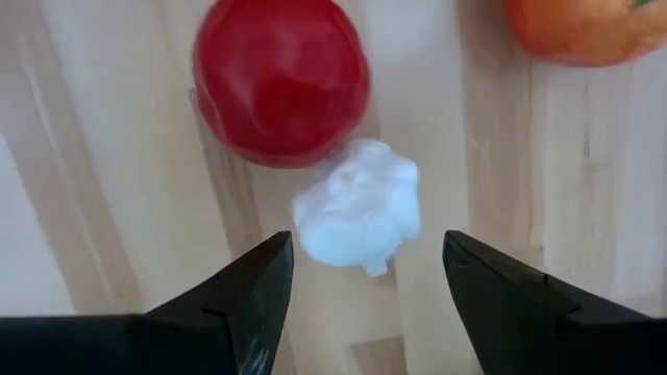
Prompt: If a scanner read this picture from top to bottom, which of the tomato @ (282,77) or the garlic bulb @ (356,204) would get scanned last?
Response: the garlic bulb

Prompt: In a NumPy image array indexed as img[row, col] with row 0 at the top, is the row index of the tomato @ (282,77) smaller than that of the garlic bulb @ (356,204)?
Response: yes

